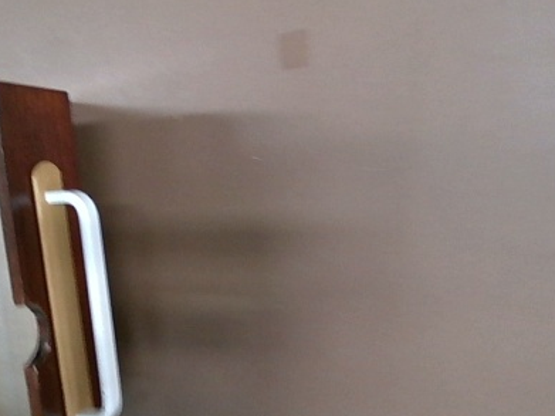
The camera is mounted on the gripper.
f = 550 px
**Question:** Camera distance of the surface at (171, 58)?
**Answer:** About 18.7 inches

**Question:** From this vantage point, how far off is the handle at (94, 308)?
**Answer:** About 13.9 inches

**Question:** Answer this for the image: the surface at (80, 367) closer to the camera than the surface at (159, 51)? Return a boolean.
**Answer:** True

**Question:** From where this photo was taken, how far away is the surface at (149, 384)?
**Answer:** About 20.7 inches

